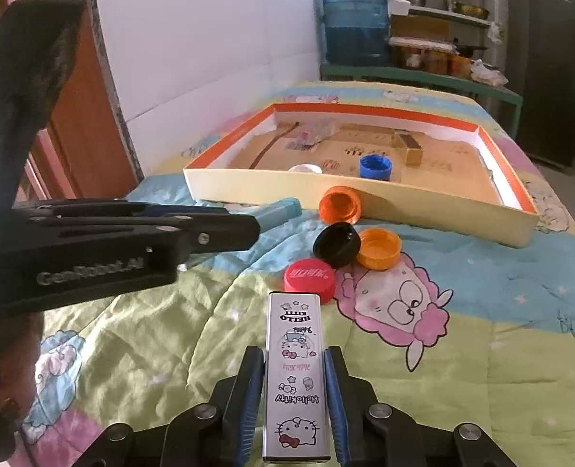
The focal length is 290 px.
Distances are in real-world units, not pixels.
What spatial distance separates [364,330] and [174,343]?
4.20 inches

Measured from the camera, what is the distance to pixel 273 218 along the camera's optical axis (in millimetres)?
170

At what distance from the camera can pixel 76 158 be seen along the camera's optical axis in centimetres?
24.9

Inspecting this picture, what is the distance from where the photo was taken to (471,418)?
0.10 m

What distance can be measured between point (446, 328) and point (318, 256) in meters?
0.09

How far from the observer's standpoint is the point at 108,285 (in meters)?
0.07

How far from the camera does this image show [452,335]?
0.13 meters

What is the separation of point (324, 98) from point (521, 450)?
2.014 ft

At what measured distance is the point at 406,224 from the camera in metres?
0.21

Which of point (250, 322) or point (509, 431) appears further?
point (250, 322)

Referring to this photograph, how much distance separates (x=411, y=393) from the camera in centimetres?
11.3

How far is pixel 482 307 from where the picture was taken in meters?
0.14

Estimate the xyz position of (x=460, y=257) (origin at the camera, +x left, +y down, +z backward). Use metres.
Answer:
(-0.119, 0.013, -0.178)

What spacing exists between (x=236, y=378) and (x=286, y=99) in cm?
59.5

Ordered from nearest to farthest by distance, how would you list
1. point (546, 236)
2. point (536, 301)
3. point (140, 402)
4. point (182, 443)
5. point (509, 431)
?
point (182, 443) → point (509, 431) → point (140, 402) → point (536, 301) → point (546, 236)

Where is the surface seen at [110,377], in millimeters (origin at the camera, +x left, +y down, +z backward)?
(104, 79, -133)

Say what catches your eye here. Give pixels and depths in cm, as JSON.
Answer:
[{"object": "Hello Kitty lighter", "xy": [297, 381], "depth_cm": 10.5}, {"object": "red cap", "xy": [309, 276], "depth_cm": 16.4}]

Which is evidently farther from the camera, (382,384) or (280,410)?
(382,384)
